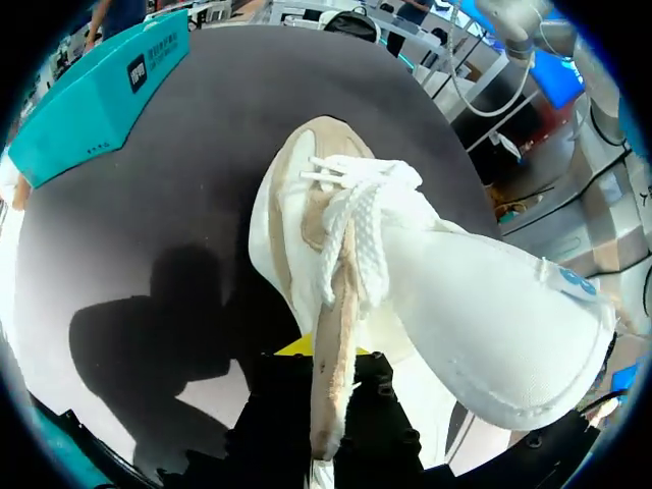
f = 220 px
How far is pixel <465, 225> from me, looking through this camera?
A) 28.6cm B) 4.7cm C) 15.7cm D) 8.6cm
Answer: A
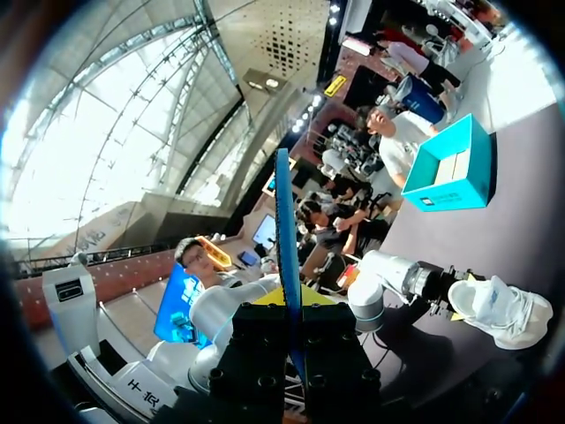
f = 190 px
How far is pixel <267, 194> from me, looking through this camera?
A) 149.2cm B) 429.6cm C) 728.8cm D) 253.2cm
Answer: C
